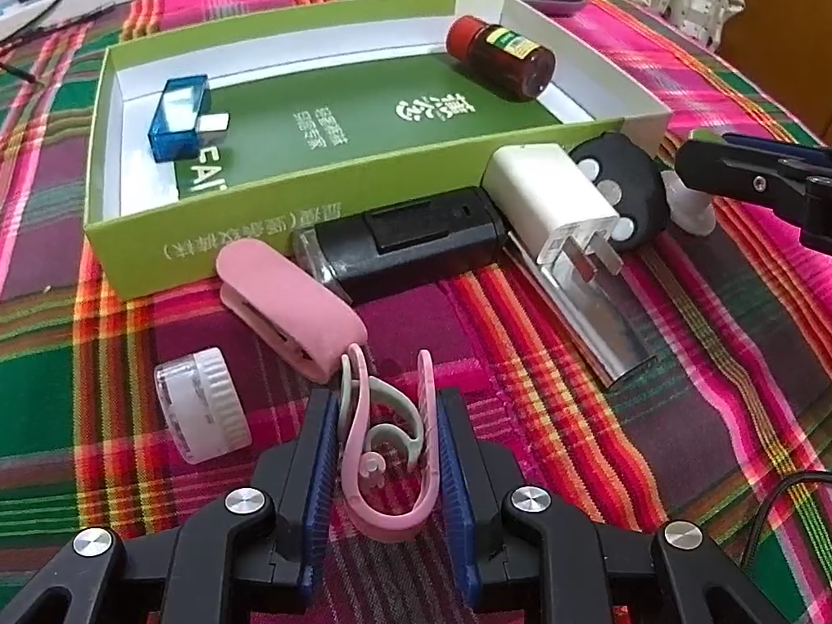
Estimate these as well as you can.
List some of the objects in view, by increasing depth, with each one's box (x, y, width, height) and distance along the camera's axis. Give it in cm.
1. white plastic cap: [155, 348, 96, 116]; 11.1 cm
2. black plastic device: [292, 188, 214, 115]; 15.0 cm
3. white charger plug: [482, 143, 137, 123]; 15.6 cm
4. white plastic cap: [662, 170, 55, 67]; 16.9 cm
5. brown glass bottle: [446, 16, 110, 85]; 23.7 cm

